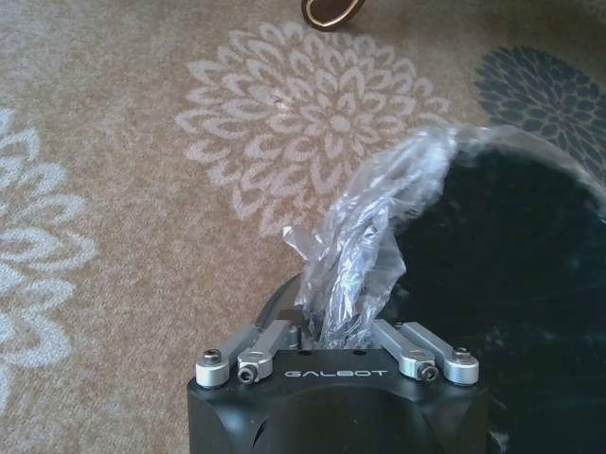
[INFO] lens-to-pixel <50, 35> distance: 47.7 centimeters.
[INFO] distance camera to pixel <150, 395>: 34.2 centimeters.
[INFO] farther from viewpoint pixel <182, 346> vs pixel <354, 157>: Pixel <354, 157>.
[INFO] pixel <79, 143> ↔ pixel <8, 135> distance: 7.0 centimeters.
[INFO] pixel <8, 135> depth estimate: 40.7 centimeters.
